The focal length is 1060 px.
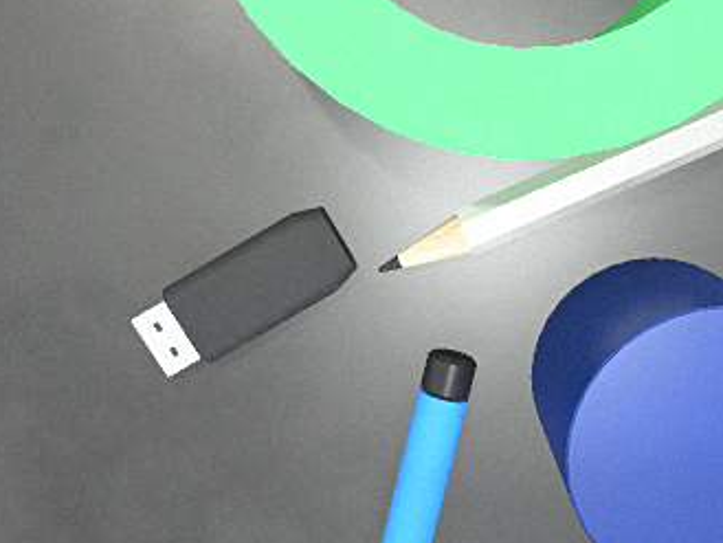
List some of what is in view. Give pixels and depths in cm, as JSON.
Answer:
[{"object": "cylinder", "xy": [697, 427], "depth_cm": 17.3}, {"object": "pencil", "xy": [660, 150], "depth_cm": 21.1}, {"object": "plug", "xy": [247, 291], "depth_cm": 21.9}, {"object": "pen", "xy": [412, 517], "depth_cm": 22.5}]

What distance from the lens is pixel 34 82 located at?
8.88 inches

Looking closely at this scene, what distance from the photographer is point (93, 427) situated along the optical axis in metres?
0.24

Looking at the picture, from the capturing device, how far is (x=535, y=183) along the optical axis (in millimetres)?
216

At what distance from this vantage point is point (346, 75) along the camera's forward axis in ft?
0.57

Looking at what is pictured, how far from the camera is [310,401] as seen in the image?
0.766ft

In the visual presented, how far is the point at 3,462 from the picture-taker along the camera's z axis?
0.784 feet

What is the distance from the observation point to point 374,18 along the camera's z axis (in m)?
0.17

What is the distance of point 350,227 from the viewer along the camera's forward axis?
0.23 m
